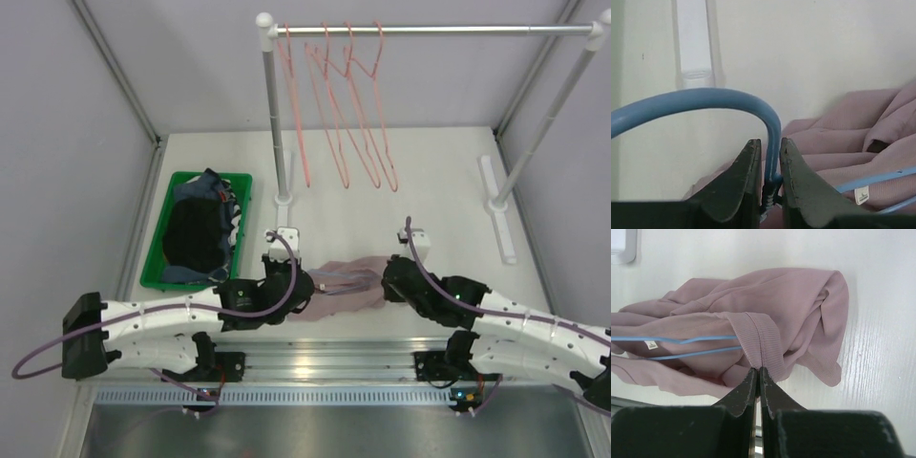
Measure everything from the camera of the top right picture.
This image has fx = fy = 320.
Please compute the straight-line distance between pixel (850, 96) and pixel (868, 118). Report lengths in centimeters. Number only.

2.5

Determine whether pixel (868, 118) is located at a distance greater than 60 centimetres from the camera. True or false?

false

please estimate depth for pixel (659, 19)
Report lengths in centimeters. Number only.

33.8

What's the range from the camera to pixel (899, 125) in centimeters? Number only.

26.1

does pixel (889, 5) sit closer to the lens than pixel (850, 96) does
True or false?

false

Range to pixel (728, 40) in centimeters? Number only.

33.3

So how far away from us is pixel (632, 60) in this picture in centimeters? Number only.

32.5

